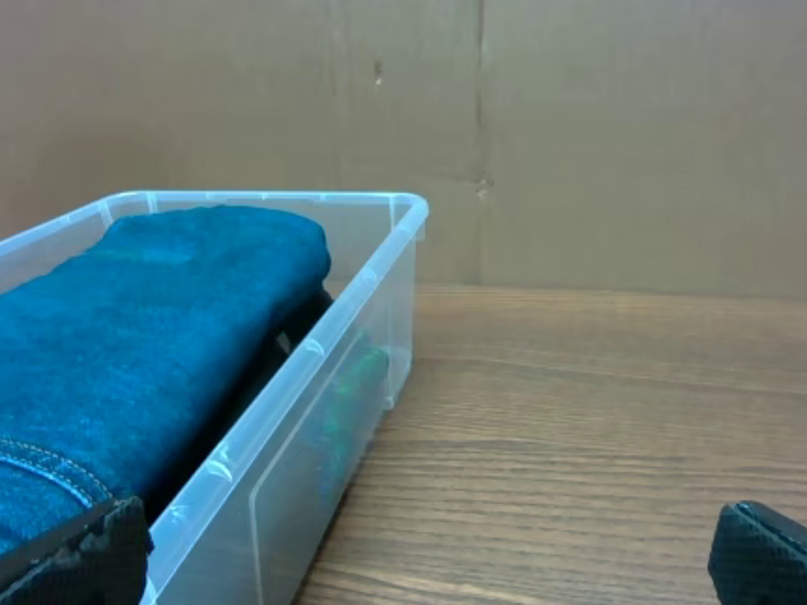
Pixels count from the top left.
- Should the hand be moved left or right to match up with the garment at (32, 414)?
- Left.
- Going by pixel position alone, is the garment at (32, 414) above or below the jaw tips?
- Above.
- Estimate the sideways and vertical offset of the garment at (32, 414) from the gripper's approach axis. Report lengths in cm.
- Left: 15.9 cm, down: 6.7 cm.
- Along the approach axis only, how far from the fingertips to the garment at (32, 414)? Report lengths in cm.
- 12.8 cm.
